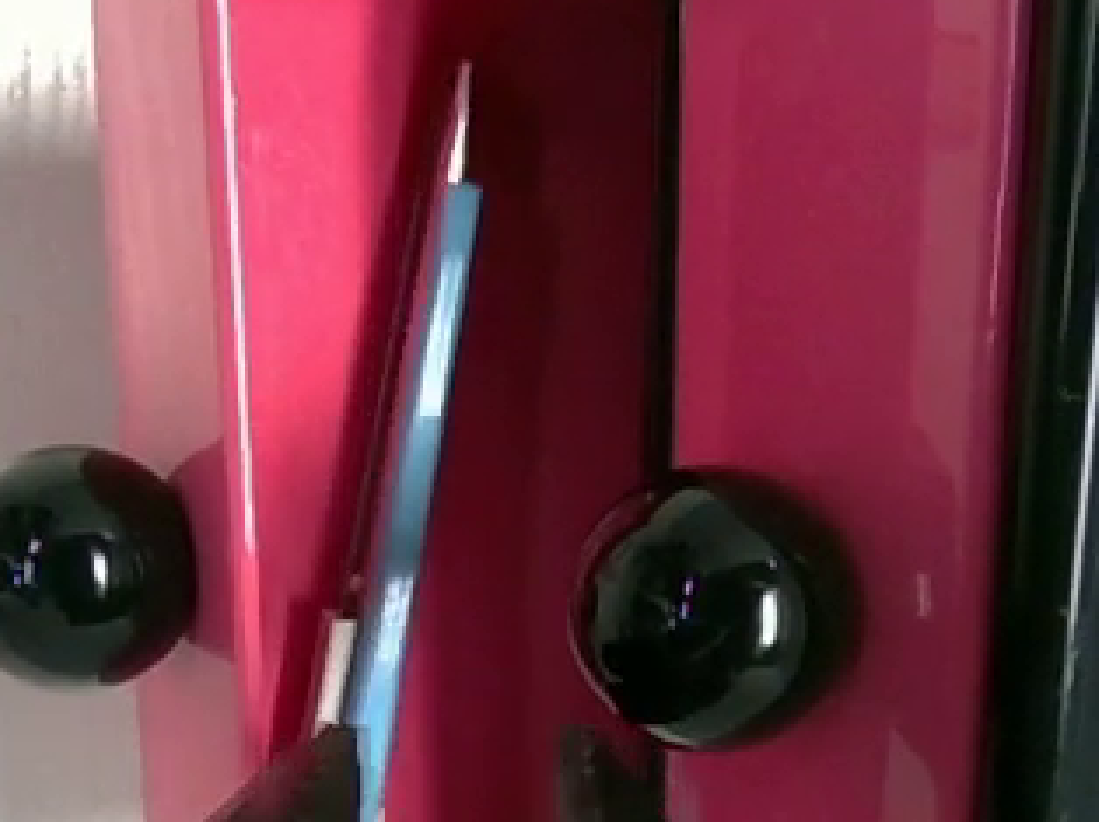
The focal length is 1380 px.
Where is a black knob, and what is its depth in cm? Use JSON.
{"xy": [71, 550], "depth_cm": 16.1}
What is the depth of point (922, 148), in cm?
13.4
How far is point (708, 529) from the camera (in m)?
0.141
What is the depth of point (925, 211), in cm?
13.4
